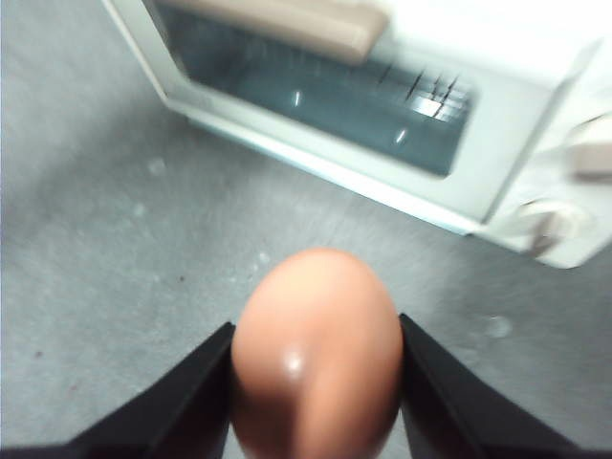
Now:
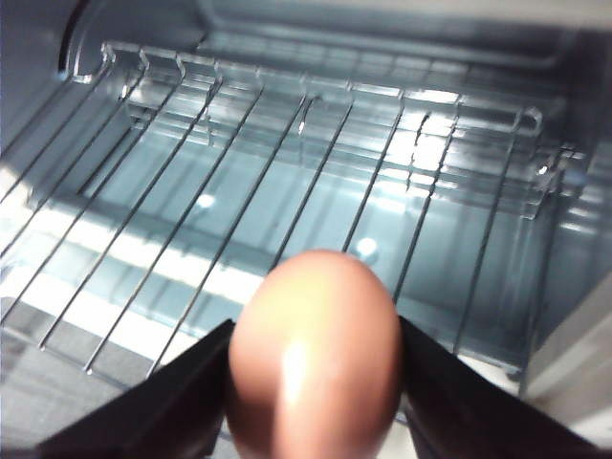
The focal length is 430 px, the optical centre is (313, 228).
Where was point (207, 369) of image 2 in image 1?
on the gripper
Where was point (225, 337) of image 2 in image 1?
on the gripper
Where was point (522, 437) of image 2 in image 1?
on the gripper
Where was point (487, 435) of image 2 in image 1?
on the gripper
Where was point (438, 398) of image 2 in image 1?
on the gripper
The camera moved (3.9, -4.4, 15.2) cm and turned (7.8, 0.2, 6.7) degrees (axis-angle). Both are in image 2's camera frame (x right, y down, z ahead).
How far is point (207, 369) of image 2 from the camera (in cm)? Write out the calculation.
Match in image 1: it moves with the camera, so can't triangulate
Estimated depth ≈ 9.5 cm
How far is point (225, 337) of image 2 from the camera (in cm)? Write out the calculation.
Match in image 1: it moves with the camera, so can't triangulate
Estimated depth ≈ 10.8 cm
